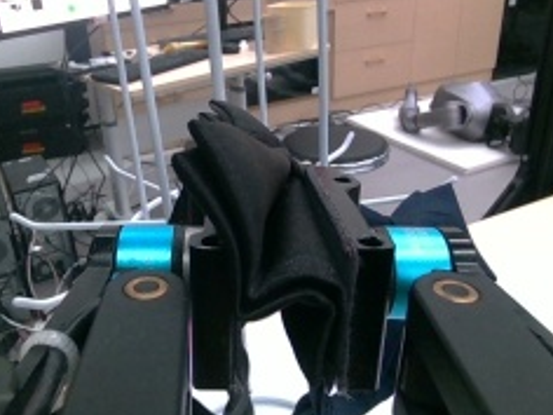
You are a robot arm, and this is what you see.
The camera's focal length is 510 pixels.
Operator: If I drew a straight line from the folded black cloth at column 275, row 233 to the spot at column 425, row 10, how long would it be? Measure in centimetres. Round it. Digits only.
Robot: 337
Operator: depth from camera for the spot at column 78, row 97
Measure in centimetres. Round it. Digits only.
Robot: 256
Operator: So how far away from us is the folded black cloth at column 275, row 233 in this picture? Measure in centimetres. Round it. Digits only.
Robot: 10
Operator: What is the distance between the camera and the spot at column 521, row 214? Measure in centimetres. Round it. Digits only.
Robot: 67
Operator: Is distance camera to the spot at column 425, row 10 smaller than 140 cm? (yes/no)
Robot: no
